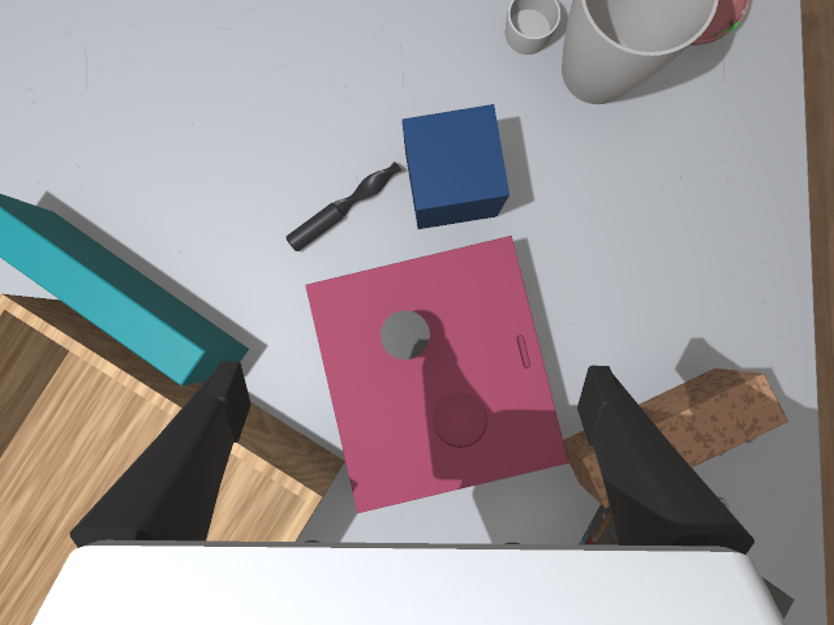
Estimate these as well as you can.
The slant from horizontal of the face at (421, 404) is 0 degrees.
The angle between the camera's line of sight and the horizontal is 87 degrees.
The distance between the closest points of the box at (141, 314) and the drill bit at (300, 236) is 6.8 centimetres.
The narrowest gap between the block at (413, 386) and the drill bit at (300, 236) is 2.6 centimetres.
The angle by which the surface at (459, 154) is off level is 0 degrees.
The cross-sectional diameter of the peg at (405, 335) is 2.6 centimetres.
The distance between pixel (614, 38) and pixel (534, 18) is 5.2 centimetres.
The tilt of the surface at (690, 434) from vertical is 90 degrees.
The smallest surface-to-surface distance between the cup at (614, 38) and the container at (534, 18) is 0.7 centimetres.
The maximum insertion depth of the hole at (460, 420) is 0.4 centimetres.
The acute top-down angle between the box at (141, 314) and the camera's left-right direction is 35 degrees.
